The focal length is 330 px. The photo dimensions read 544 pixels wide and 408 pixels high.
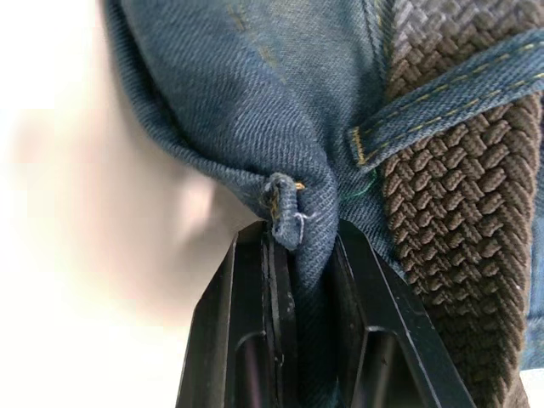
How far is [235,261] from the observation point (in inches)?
2.63

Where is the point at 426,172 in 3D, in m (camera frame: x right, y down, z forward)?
(0.039, -0.007, 0.082)

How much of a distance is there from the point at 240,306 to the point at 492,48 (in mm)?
77

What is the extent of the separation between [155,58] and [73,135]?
0.04 m

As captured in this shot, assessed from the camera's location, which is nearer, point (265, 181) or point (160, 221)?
point (265, 181)

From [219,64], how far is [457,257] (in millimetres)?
73

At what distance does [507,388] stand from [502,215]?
0.04 meters

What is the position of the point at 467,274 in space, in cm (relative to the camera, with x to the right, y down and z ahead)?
(4.7, 1.8, 7.9)

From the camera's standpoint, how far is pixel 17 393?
0.11 meters

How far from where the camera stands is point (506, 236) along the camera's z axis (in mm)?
74

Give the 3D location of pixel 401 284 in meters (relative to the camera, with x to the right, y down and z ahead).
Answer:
(0.026, 0.016, 0.065)

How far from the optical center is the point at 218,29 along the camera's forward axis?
0.251ft

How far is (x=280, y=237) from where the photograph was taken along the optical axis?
2.71 inches

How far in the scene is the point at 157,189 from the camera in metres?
0.11

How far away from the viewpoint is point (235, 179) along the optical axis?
0.244 ft

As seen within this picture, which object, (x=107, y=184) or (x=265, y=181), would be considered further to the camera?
(x=107, y=184)

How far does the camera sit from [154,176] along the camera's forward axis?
0.10 metres

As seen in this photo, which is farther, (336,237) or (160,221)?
(160,221)

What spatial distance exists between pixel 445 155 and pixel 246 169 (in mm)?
48

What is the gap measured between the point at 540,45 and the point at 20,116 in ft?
0.43

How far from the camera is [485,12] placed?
0.08 metres
